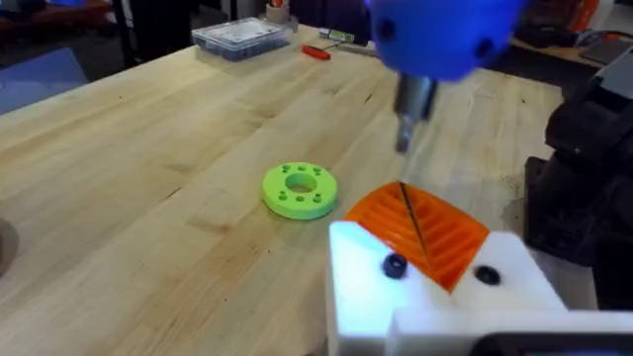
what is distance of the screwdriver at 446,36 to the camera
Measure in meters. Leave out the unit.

0.090

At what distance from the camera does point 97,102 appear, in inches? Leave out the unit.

22.2

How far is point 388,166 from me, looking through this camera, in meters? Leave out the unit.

0.508

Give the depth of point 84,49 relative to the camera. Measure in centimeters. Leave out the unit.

284.0

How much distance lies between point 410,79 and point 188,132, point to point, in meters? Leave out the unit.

0.475

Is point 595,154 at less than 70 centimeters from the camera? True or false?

True.

